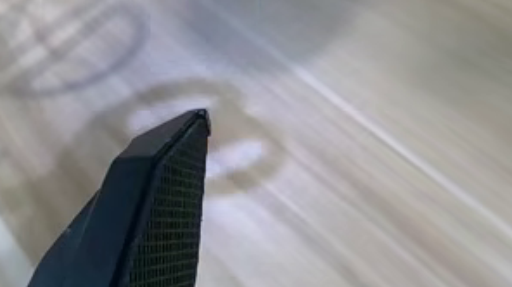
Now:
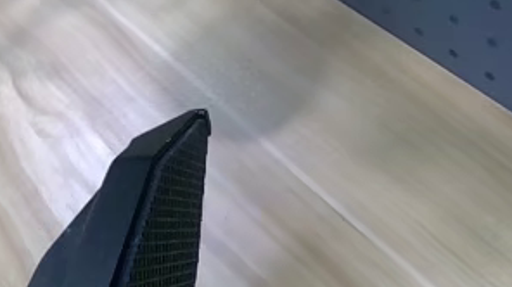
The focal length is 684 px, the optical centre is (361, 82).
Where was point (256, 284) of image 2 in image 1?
[298, 227]
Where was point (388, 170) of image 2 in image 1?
[440, 92]
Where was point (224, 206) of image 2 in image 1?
[259, 145]
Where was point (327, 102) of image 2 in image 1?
[368, 23]
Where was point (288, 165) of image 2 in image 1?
[327, 94]
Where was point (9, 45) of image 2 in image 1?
out of view
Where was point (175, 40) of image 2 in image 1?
out of view
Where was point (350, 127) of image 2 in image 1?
[394, 47]
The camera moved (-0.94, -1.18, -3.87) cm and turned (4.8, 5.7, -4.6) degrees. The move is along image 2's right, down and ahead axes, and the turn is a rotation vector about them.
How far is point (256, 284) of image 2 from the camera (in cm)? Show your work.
Same point in image 1: (298, 227)
Lens distortion: small
Corrected for the turn = (298, 227) rotated by (-4.8, -5.7, 4.6) degrees = (212, 282)
Parallax in x = 212 − 256 = -44 px
Pixels from centre = 212 − 361 = -149 px
Depth = (focal length × move right − pixels from centre × move ahead) ÷ parallax = (684 × (-0.94) − (-149) × (-3.87)) ÷ (-44) = (-642.96 − 576.63) ÷ (-44) = -1219.59 ÷ (-44) = 27.7 cm
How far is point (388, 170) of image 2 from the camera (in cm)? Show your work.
Same point in image 1: (440, 92)
Lens distortion: small
Corrected for the turn = (440, 92) rotated by (-4.8, -5.7, 4.6) degrees = (369, 153)
Parallax in x = 369 − 388 = -19 px
Pixels from centre = 369 − 361 = 8 px
Depth = (focal length × move right − pixels from centre × move ahead) ÷ parallax = (684 × (-0.94) − 8 × (-3.87)) ÷ (-19) = (-642.96 − (-30.96)) ÷ (-19) = -612 ÷ (-19) = 32.2 cm
